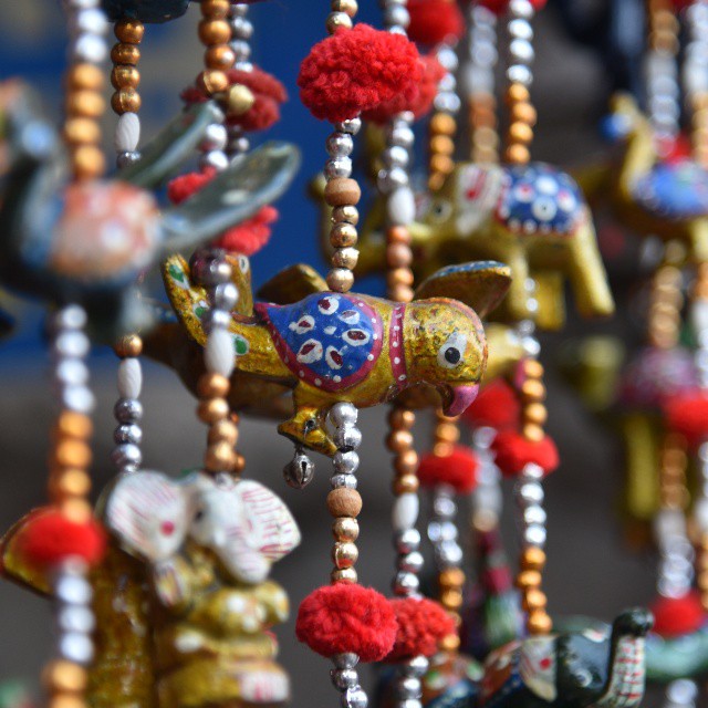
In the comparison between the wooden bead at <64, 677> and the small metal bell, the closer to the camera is the wooden bead.
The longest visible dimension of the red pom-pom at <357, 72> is 3.1 cm.
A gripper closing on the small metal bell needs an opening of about 0.8 cm.
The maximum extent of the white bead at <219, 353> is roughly 1.1 cm.
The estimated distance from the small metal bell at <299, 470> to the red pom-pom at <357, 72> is 10.1 cm.
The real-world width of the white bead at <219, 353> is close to 0.7 cm.
